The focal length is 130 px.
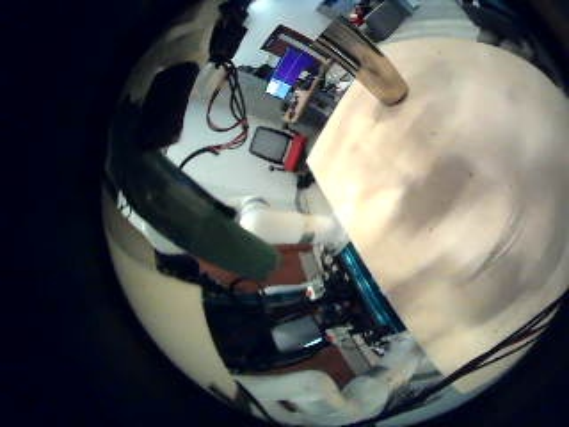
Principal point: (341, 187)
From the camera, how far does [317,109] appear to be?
2075 millimetres

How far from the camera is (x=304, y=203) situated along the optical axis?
207.1 cm

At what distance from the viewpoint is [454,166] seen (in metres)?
0.213

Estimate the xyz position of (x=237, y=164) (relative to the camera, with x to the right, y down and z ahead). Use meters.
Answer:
(-1.594, -0.357, 1.692)

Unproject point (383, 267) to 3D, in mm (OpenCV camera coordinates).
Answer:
(98, 188, 278)

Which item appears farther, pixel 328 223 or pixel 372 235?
pixel 328 223

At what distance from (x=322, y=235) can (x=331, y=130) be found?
0.452 meters

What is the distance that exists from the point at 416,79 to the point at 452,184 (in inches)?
13.37

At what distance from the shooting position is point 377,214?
0.326 meters

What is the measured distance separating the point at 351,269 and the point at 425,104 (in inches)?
21.28

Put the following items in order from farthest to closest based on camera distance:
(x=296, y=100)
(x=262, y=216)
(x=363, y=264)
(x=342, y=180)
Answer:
1. (x=296, y=100)
2. (x=342, y=180)
3. (x=363, y=264)
4. (x=262, y=216)

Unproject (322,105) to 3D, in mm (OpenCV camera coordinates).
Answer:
(-344, -1480, 2160)

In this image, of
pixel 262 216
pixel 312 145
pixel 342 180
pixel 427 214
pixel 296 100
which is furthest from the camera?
pixel 312 145

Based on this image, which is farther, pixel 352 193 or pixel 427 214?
pixel 352 193

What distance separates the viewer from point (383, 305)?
290 mm

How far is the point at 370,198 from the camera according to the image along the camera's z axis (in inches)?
13.92

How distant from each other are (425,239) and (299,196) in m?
2.229

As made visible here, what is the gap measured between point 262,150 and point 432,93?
1963mm

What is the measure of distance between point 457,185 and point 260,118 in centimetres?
272.9

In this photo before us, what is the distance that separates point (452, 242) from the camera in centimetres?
18.8

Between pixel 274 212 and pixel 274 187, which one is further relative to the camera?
pixel 274 187

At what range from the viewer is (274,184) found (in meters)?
2.080

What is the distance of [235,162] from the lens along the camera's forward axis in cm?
167.4
